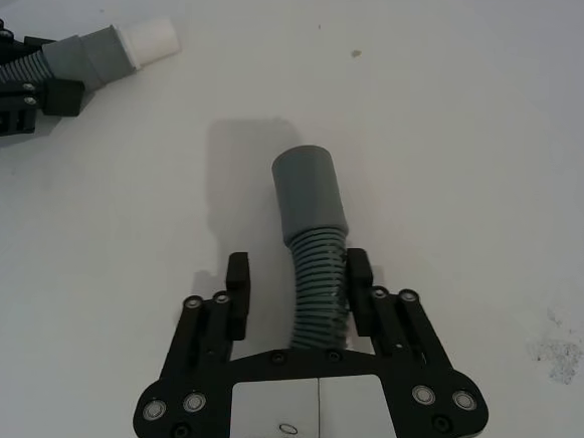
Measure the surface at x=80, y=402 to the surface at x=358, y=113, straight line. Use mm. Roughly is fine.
176 millimetres.
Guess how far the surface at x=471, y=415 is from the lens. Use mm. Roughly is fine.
102 millimetres.
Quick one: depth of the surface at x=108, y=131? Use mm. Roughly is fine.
194 millimetres.
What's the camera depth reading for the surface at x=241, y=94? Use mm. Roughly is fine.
199 millimetres.
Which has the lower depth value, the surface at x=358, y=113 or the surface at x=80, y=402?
The surface at x=80, y=402.
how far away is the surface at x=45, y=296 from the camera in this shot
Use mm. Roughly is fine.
168 millimetres.
